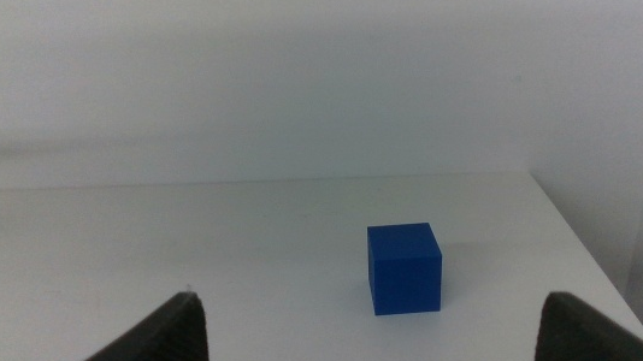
Depth reading at the blue cube at <403, 267> in centimeters?
About 39.1cm
Does pixel <106, 277> or pixel <107, 211> sit farther from the camera?
Pixel <107, 211>
Please verify whether the lens is less than 36cm from pixel <606, 224>. Write 1 for yes and 0 for no.
0
